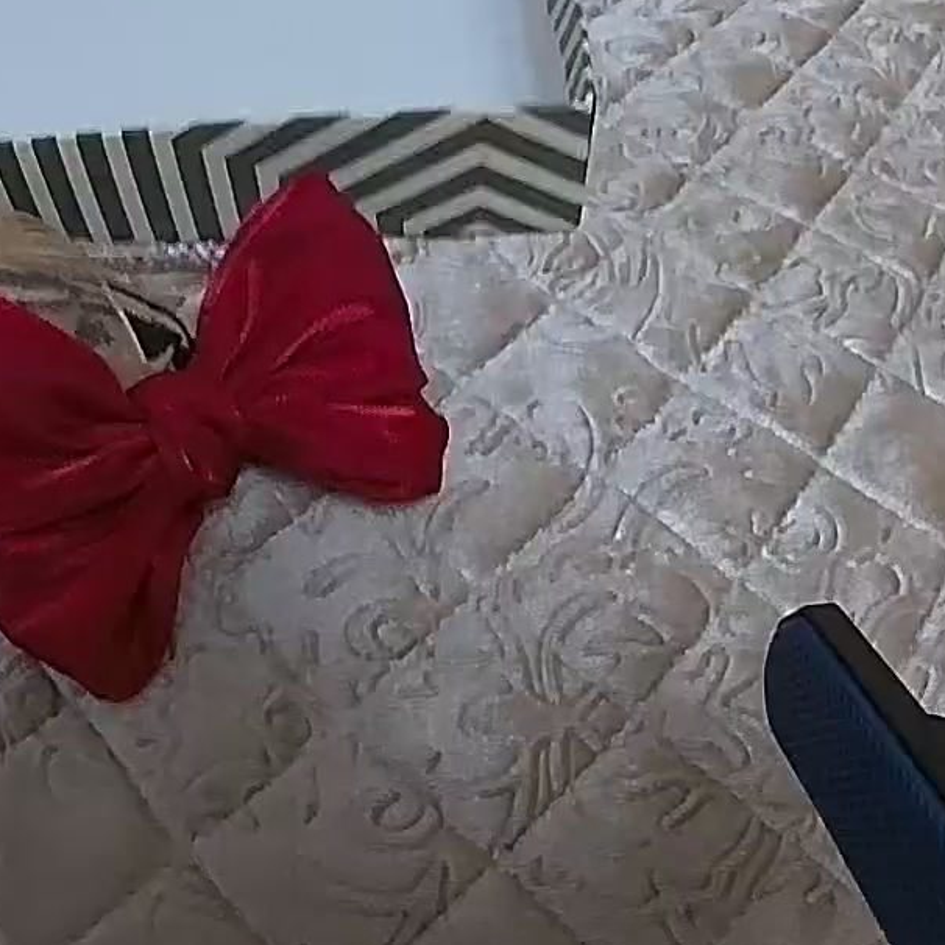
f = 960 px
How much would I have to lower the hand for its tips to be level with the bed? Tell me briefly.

The fingertips are 2.9 cm off the bed.

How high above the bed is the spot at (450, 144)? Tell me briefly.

Relative to the bed, the height of the spot at (450, 144) is 2.7 cm.

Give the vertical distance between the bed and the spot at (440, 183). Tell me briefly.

Relative to the bed, the height of the spot at (440, 183) is 1.6 cm.

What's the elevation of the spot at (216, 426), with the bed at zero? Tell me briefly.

The spot at (216, 426) is 1.7 cm above the bed.

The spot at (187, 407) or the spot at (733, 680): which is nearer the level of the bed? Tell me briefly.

The one that's lower is the spot at (733, 680).

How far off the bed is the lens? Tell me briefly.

The lens's height over the bed is 14.7 cm.

